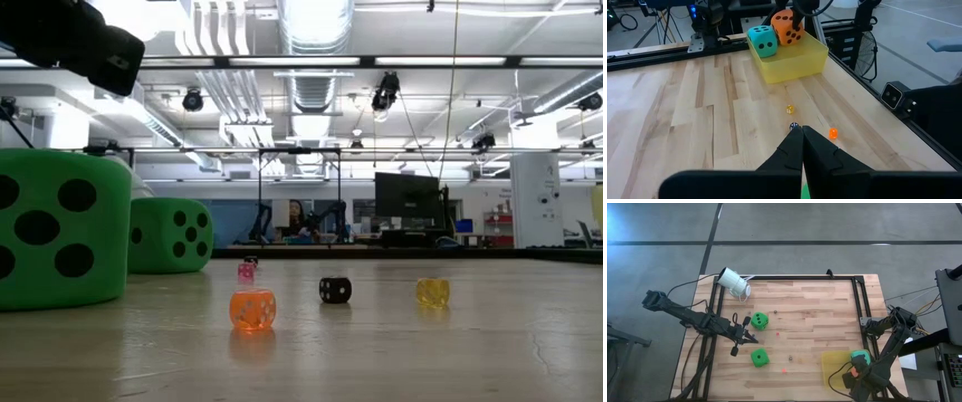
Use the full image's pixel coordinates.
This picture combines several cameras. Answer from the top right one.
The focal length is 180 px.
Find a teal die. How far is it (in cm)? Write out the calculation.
Location: (763, 40)
Edges: (759, 25), (766, 57)
Apparent span = √((766 − 759)² + (57 − 25)²) = 33 px
True span ≈ 10.6 cm
Distance = focal length × true span ÷ apparent span = 180 × 10.6 ÷ 33 = 57.8 cm
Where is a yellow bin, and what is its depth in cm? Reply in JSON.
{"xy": [796, 65], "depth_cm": 46.3}
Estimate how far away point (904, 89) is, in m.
0.347
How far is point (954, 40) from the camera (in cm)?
72.6
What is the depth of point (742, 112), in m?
0.393
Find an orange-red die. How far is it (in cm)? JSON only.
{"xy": [788, 27], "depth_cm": 53.8}
